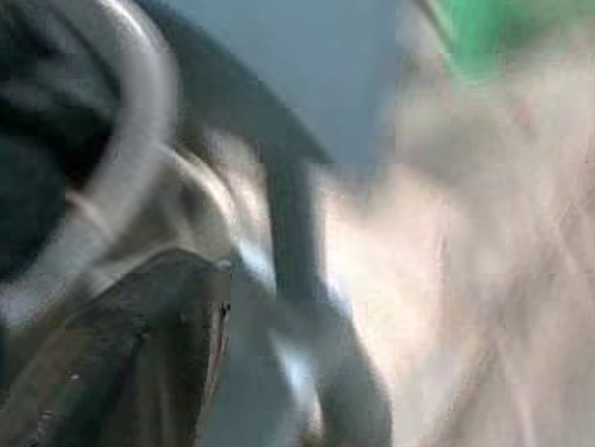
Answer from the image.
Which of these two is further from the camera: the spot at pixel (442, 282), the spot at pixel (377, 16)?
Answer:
spot at pixel (442, 282)
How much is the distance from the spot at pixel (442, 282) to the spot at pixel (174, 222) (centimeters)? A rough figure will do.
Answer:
66
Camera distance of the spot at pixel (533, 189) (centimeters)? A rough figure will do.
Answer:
105
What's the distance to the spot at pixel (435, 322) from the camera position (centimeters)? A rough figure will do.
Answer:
95
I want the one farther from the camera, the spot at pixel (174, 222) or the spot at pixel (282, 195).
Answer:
spot at pixel (282, 195)
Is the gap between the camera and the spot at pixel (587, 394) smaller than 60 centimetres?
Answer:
Nope.
